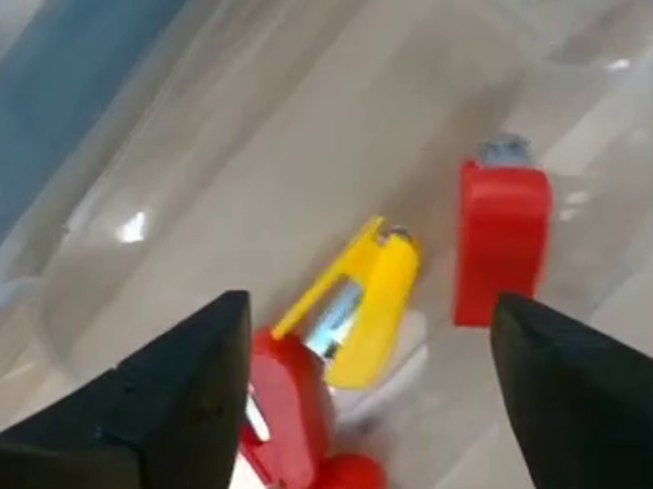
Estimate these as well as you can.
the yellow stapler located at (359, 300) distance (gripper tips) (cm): 3.3
